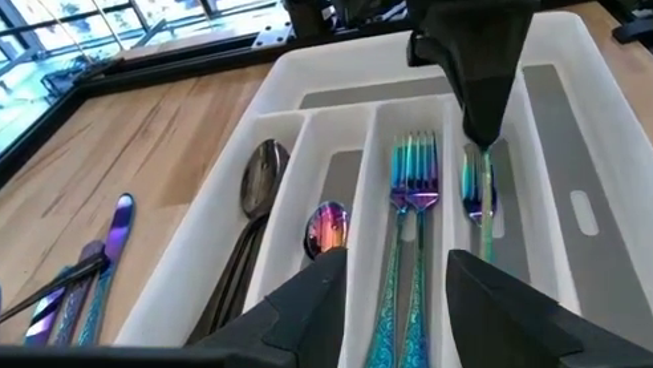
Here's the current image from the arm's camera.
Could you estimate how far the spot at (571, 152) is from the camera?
12.6 in
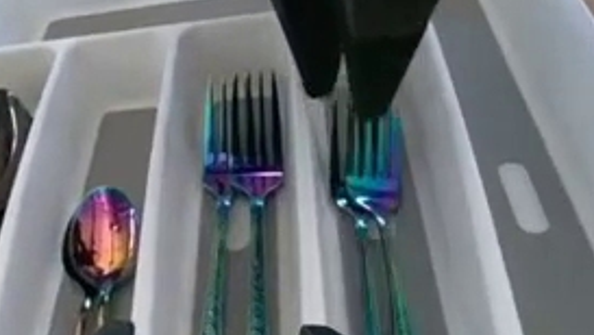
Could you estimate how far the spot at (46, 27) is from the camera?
17.8 in
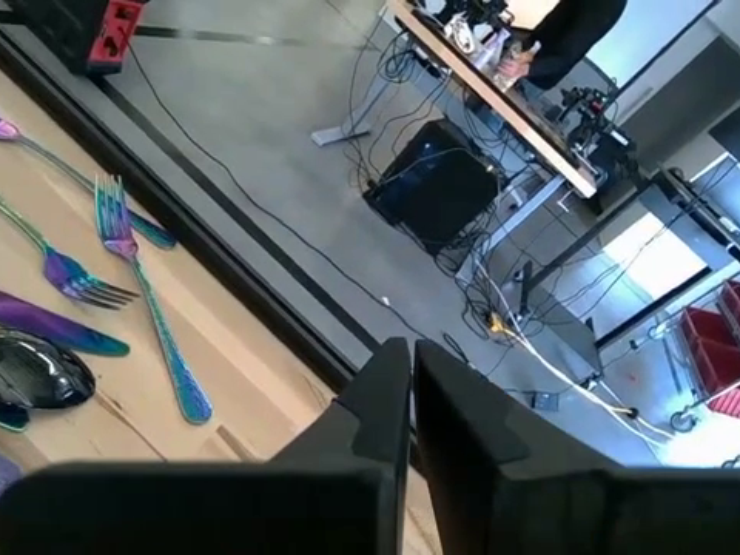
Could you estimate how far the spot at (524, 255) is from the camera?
119.1 in
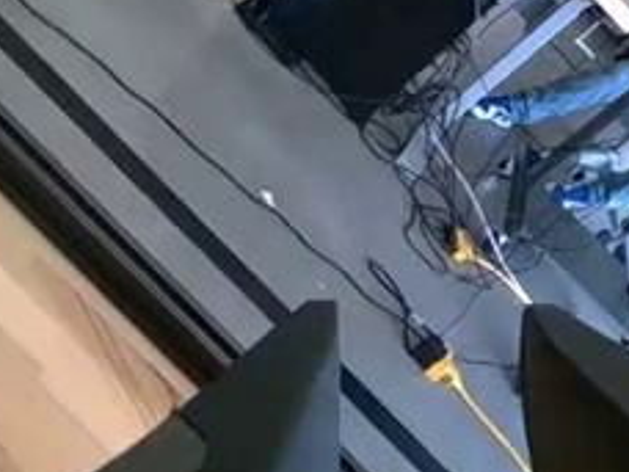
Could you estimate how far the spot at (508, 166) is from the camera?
113.8 in
